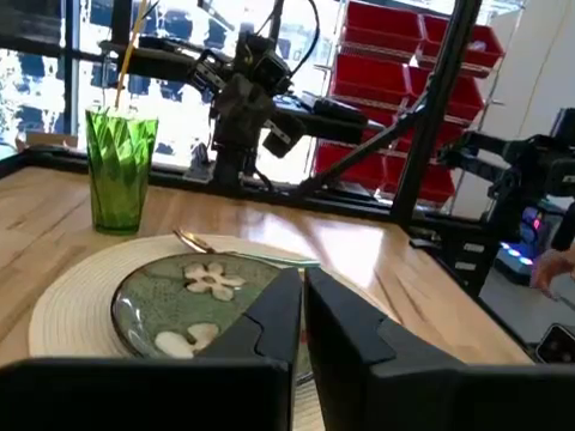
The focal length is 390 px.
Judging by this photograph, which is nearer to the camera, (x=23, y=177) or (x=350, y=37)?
(x=23, y=177)

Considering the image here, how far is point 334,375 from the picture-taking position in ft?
0.247

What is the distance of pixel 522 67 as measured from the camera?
294.6 centimetres

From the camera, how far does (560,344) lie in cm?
42.1

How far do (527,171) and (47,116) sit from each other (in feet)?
10.279

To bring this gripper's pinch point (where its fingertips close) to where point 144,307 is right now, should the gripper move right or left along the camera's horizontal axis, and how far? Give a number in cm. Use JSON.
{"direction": "left", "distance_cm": 13.4}

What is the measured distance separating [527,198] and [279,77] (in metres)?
0.594

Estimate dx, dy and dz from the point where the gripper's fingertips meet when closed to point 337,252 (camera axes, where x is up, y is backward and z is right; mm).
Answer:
(-34, -466, 68)

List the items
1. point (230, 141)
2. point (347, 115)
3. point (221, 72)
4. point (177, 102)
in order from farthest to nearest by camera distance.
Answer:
point (177, 102) → point (347, 115) → point (230, 141) → point (221, 72)

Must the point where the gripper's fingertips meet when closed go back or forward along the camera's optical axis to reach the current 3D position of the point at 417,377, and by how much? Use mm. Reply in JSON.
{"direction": "back", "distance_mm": 66}

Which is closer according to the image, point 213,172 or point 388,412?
point 388,412

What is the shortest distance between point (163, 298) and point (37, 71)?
3.090 meters

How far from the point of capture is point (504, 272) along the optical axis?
2.969 m

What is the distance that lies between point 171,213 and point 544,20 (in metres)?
3.315

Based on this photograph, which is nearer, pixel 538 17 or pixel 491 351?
pixel 491 351

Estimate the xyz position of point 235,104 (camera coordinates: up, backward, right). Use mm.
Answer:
(155, -542, -74)

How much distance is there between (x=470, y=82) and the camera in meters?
2.982

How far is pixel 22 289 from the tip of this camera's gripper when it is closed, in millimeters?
352

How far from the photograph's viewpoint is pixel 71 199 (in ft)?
1.832

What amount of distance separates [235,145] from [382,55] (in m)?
2.609

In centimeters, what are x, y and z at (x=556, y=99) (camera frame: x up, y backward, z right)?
(86.2, -298.4, 200.1)

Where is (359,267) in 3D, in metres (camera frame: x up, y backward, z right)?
(-0.072, -0.541, 0.099)

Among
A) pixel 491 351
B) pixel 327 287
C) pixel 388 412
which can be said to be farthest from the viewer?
pixel 491 351

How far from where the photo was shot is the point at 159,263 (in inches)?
15.90

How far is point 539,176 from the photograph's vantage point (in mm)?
813

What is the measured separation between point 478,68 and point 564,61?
597mm

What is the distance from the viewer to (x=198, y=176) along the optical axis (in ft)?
2.395
